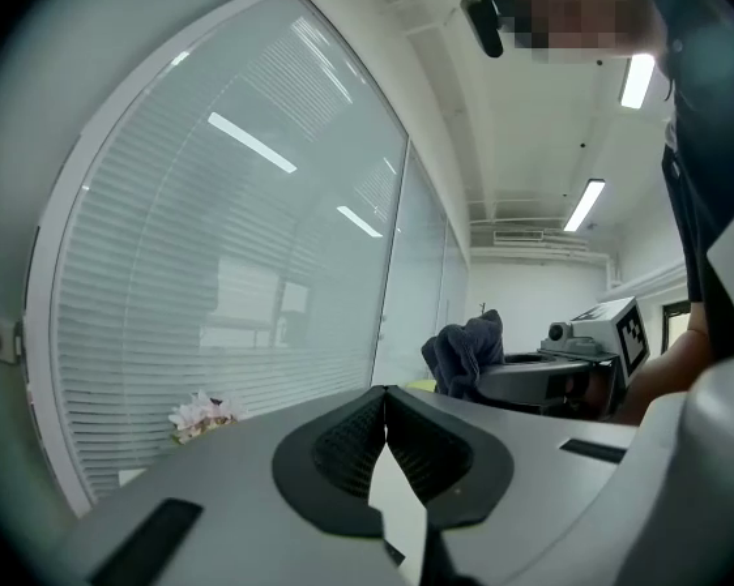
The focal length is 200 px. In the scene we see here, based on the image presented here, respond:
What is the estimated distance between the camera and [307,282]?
2.042 ft

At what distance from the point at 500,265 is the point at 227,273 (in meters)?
3.99

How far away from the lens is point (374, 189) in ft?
2.84

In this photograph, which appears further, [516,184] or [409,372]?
[516,184]

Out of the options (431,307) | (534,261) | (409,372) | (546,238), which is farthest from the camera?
(534,261)

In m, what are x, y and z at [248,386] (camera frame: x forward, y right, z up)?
(0.474, -0.324, -0.254)

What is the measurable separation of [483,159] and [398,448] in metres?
3.03

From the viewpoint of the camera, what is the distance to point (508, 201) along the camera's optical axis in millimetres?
2562

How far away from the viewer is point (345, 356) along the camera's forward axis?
79.4cm

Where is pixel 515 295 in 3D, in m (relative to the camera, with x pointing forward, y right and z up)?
(2.962, 2.613, -0.052)

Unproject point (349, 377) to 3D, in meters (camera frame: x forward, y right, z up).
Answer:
(0.820, -0.079, -0.367)

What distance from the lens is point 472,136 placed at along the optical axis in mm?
1822

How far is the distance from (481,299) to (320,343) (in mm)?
3420

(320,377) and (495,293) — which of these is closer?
(320,377)

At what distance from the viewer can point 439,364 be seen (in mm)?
144

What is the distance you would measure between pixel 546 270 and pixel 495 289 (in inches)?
40.49

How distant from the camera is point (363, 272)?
0.85 meters

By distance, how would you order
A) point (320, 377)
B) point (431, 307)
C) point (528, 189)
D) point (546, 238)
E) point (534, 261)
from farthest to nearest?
point (534, 261), point (546, 238), point (528, 189), point (431, 307), point (320, 377)

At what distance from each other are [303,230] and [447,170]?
6.705 feet

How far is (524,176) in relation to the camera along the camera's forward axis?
201.8 cm

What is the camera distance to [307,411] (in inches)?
3.09

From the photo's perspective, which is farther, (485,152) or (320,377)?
(485,152)

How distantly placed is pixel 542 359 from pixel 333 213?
704 millimetres
